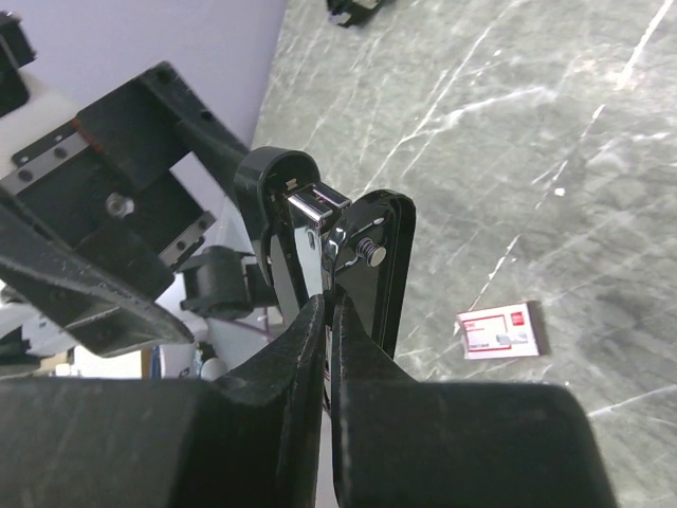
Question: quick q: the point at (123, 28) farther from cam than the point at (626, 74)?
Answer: yes

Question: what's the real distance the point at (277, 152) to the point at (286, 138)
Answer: 492 mm

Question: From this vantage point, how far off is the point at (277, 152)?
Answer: 152 mm

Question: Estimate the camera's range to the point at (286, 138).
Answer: 622 mm

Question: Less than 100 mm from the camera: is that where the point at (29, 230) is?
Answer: no

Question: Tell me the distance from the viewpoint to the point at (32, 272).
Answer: 179 mm

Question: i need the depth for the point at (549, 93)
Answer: 301 mm

